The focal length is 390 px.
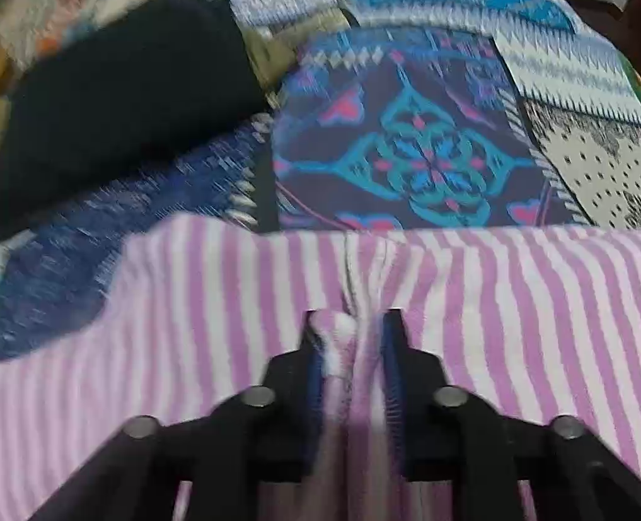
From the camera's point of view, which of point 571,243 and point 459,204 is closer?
point 571,243

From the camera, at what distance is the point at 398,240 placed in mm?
154

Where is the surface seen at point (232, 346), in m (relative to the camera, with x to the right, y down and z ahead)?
(-0.031, 0.030, 0.132)

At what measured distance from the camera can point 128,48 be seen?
0.862 feet

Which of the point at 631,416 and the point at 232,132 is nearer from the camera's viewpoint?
the point at 631,416

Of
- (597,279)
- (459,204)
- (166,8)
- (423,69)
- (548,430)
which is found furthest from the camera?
(166,8)

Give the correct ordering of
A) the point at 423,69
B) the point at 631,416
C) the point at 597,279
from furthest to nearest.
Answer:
the point at 423,69 > the point at 597,279 > the point at 631,416

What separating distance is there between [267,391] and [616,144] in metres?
0.379

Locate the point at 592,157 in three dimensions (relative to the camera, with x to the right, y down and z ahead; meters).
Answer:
(0.226, -0.082, 0.257)

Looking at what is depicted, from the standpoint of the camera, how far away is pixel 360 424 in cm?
11.1

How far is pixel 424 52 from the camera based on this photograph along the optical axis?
9.80 inches

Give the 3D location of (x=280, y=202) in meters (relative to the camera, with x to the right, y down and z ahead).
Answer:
(-0.020, -0.028, 0.189)

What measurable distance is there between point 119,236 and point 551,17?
463 millimetres

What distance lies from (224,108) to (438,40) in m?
0.173

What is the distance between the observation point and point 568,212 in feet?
0.679

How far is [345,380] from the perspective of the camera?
0.117 meters

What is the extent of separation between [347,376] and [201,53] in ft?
0.824

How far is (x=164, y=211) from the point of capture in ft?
0.746

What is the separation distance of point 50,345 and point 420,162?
23.2 centimetres

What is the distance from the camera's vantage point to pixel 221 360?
0.428 ft

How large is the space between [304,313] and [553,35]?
15.32 inches

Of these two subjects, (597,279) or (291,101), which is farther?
(291,101)

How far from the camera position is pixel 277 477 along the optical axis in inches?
2.75
